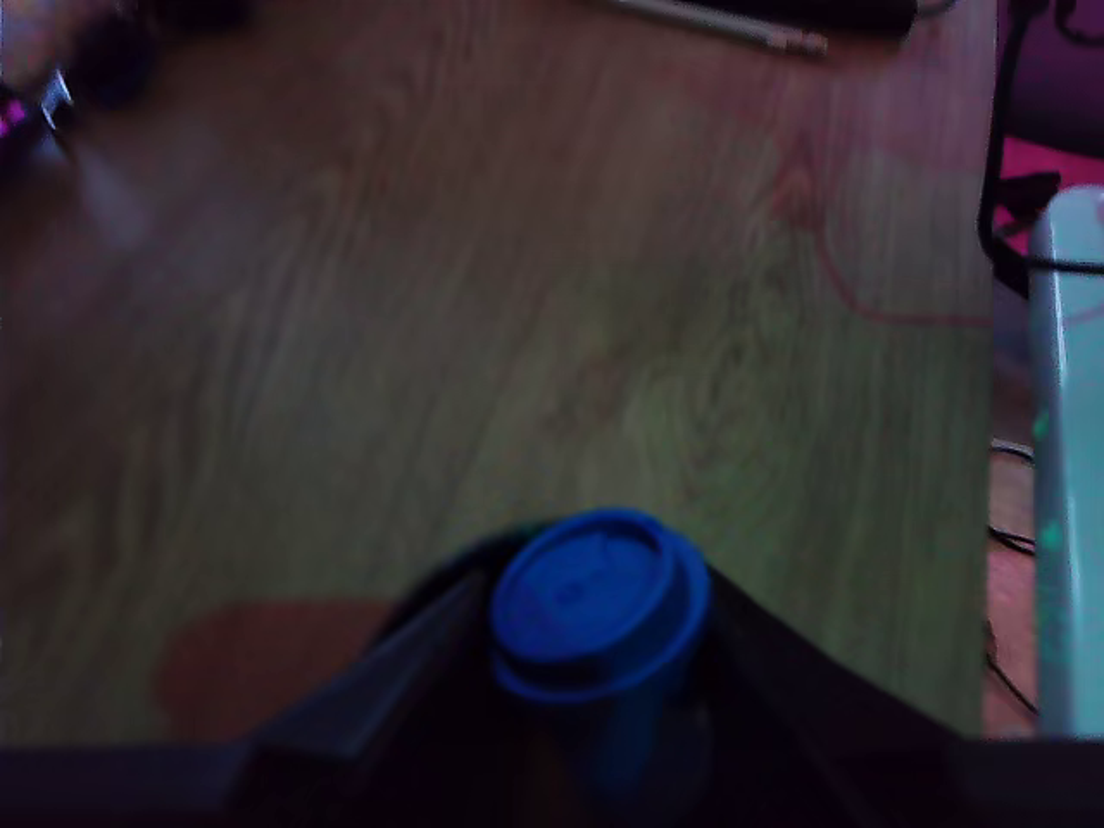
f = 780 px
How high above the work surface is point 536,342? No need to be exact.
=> About 0 in
